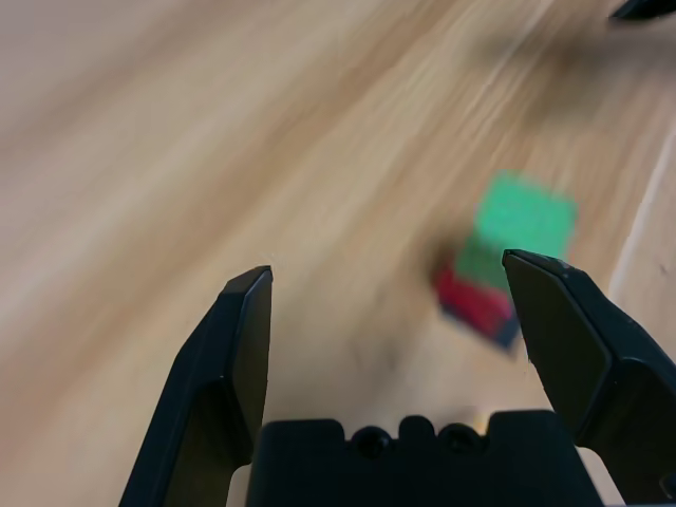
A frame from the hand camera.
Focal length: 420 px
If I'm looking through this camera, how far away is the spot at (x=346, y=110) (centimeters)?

32.4 centimeters

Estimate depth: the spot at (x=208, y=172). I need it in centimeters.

28.5 centimeters

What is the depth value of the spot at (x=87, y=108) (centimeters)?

30.1 centimeters

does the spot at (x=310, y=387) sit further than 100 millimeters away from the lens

yes

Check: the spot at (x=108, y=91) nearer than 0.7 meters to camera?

yes

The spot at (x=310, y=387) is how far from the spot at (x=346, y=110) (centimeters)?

21.1 centimeters

